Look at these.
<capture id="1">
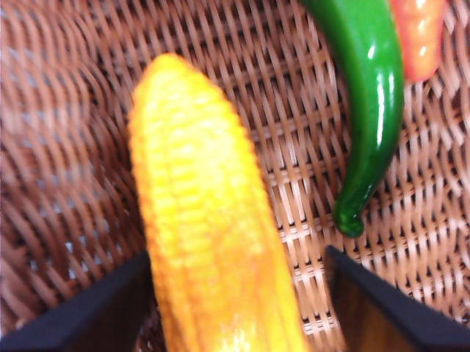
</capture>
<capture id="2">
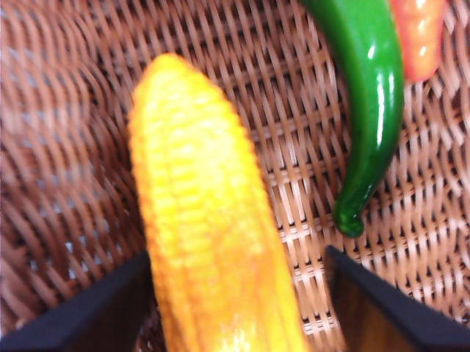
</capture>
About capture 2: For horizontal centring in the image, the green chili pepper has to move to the left.
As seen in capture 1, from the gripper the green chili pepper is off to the right.
